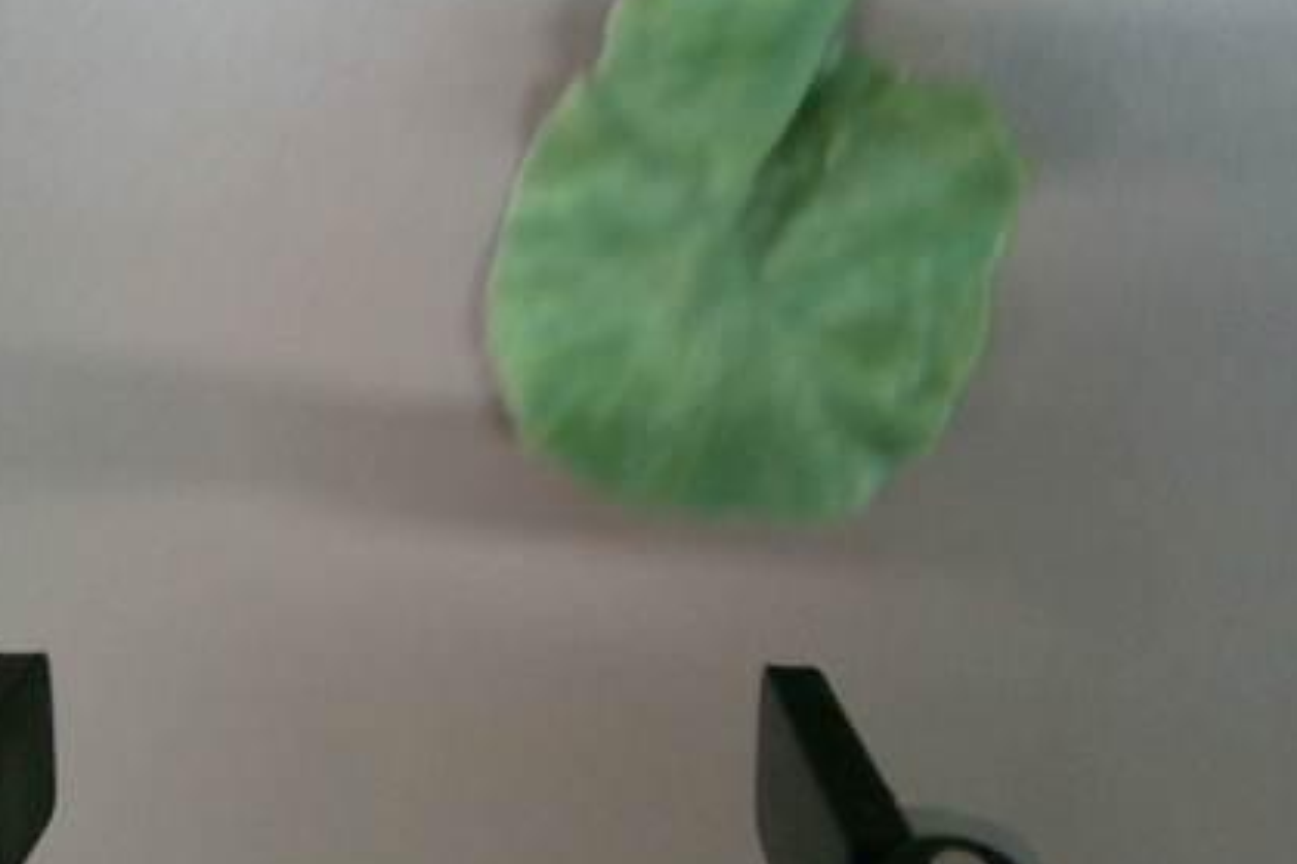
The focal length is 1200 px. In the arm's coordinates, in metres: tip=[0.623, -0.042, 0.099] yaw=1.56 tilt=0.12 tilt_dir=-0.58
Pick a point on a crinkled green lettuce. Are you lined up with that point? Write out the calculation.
Crinkled green lettuce: pixel (759, 224)
Going straight down, the gripper lands at: (468, 455)
Gap right in the image ≈ 0.062 m
Gap up in the image ≈ 0.053 m
Image right, in the arm's axes = (cos(yaw), sin(yaw)) = (cos(1.56), sin(1.56)) = (0.011, 1.000)
Image up, in the arm's axes = (-sin(yaw), cos(yaw)) = (-1.000, 0.011)
Move = gap right * image right + gap up * image up = 0.062 * (0.011, 1.000) + 0.053 * (-1.000, 0.011) = (-0.052, 0.063) m
Target = tip + move = (0.623, -0.042) + (-0.052, 0.063) = (0.571, 0.021) m
Distance to move = sqrt((-0.052)^2 + 0.063^2) = 0.082 m
Lined up (within 0.02 m)? 0.082 >= 0.02, so no
